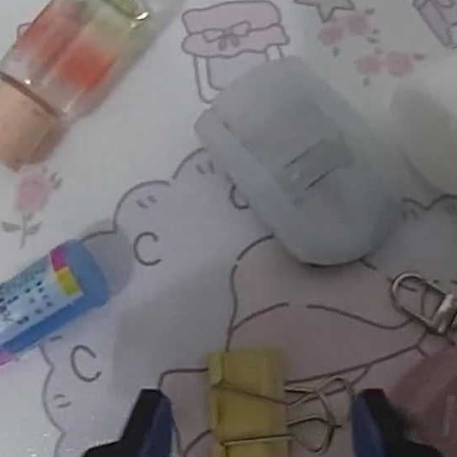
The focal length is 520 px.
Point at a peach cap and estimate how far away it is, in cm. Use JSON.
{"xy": [14, 125], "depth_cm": 11.7}
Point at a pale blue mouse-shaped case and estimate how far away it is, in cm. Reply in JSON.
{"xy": [300, 160], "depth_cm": 11.9}
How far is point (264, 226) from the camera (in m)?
0.13
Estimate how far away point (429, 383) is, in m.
0.12
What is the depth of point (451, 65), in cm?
10.8
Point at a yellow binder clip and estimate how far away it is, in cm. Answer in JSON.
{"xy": [246, 411], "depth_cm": 12.0}
